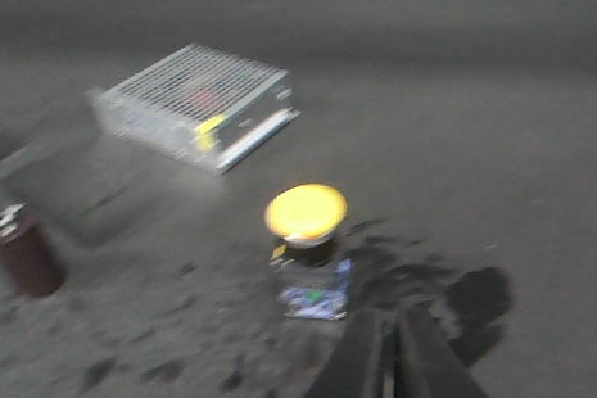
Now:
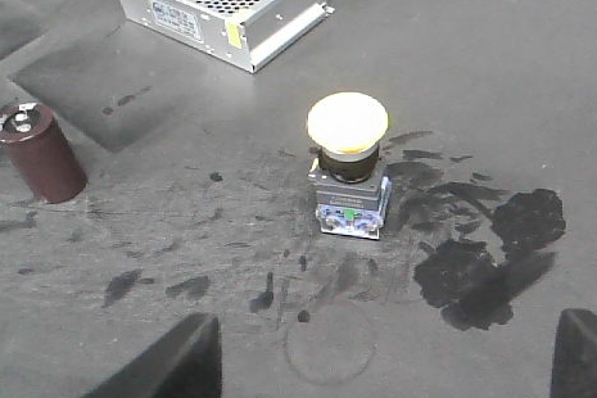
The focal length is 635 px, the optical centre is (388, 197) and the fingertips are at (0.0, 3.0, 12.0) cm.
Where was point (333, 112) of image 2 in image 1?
[293, 202]
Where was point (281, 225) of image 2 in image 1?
[250, 310]
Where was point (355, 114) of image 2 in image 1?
[313, 202]
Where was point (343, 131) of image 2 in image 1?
[301, 219]
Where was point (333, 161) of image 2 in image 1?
[294, 247]
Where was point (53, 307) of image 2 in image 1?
[31, 396]
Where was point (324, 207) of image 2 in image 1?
[289, 290]
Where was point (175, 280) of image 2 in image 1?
[149, 366]
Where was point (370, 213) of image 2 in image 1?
[333, 294]
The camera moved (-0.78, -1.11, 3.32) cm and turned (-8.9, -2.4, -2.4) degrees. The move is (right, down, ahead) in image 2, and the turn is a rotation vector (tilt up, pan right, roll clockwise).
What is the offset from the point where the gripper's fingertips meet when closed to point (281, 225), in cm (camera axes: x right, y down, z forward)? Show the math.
Same point in image 1: (250, 310)
Lens distortion: small
With the camera's turn undone = (250, 310) rotated by (8.9, 2.4, 2.4) degrees = (277, 205)
Disparity in y = 205 - 225 = -20 px
Pixels from centre = 205 - 197 = 8 px
Depth = (focal length * move down - pixels from centre * move ahead) / disparity = (635 * (-1.11) - 8 * 3.32) / (-20) = (-704.85 - 26.56) / (-20) = -731.41 / (-20) = 36.6 cm
Right of the camera = (x - centre x) * depth / focal length = (281 - 388) * 36.6 / 635 = -6.2 cm
Down from the camera = (y - centre y) * depth / focal length = (225 - 197) * 36.6 / 635 = 1.6 cm
Offset = (right, down, depth) - fingertips = (-6.2, 1.6, 36.6) - (0.0, 3.0, 12.0) = (-6.2, -1.4, 24.6) cm
Between the fingers? no
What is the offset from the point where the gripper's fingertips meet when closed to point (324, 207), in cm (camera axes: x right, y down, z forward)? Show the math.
Same point in image 1: (289, 290)
Lens distortion: small
With the camera's turn undone = (289, 290) rotated by (8.9, 2.4, 2.4) degrees = (315, 187)
Disparity in y = 187 - 207 = -20 px
Pixels from centre = 187 - 197 = -10 px
Depth = (focal length * move down - pixels from centre * move ahead) / disparity = (635 * (-1.11) - (-10) * 3.32) / (-20) = (-704.85 - (-33.2)) / (-20) = -671.65 / (-20) = 33.6 cm
Right of the camera = (x - centre x) * depth / focal length = (324 - 388) * 33.6 / 635 = -3.4 cm
Down from the camera = (y - centre y) * depth / focal length = (207 - 197) * 33.6 / 635 = 0.5 cm
Offset = (right, down, depth) - fingertips = (-3.4, 0.5, 33.6) - (0.0, 3.0, 12.0) = (-3.4, -2.5, 21.6) cm
Between the fingers? no
